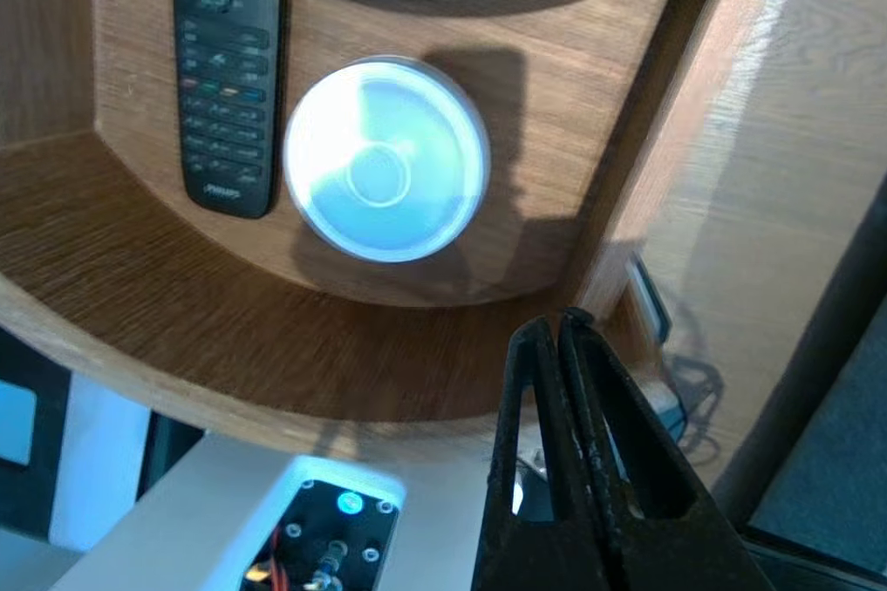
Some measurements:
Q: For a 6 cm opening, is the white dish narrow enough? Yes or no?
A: No
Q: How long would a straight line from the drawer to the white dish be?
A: 12.5 cm
